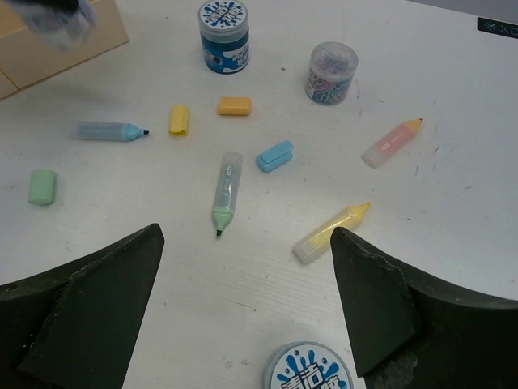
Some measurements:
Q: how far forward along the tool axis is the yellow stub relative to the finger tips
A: about 24.3 centimeters
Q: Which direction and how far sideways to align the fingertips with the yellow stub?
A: left 9.5 centimeters
